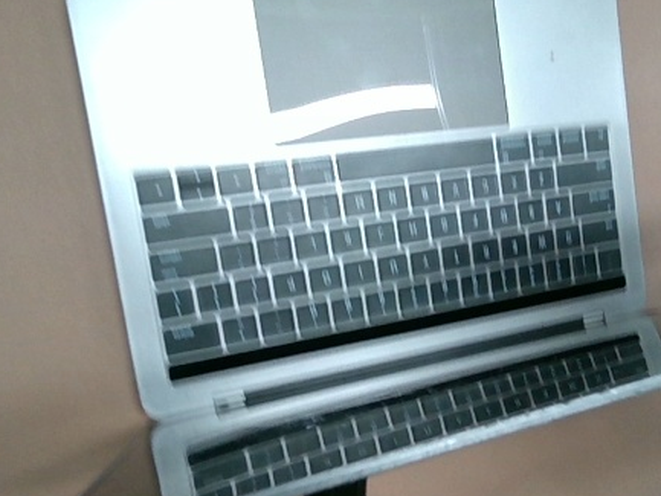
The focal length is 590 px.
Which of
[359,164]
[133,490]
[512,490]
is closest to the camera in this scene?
[133,490]

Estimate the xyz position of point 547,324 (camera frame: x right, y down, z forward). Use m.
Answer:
(0.129, 0.046, 0.343)

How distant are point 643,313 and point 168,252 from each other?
11.42 inches

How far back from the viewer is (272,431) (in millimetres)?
299

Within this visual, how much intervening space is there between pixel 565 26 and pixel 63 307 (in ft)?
1.027

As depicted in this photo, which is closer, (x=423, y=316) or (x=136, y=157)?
(x=136, y=157)

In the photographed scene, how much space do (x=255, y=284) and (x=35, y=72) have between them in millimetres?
139

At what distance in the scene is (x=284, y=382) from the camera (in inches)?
12.02

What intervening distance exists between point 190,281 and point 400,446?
0.130 m

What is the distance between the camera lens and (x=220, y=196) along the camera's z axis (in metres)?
0.298

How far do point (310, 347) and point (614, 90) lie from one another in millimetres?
240

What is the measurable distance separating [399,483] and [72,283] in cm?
20.2

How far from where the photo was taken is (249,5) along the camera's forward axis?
0.987ft

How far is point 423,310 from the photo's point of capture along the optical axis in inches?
12.73

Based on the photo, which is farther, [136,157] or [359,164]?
[359,164]

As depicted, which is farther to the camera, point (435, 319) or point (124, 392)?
point (435, 319)

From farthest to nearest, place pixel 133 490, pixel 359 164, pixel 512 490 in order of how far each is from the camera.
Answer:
pixel 512 490 → pixel 359 164 → pixel 133 490

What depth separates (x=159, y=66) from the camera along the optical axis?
0.291m

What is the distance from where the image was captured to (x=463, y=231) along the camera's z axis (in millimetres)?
329

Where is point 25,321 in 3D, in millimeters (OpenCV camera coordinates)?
(-141, 34, 282)

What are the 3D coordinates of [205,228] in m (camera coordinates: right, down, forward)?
(-0.061, -0.009, 0.296)

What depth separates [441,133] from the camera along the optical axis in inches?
12.79

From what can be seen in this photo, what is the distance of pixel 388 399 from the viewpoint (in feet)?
1.033
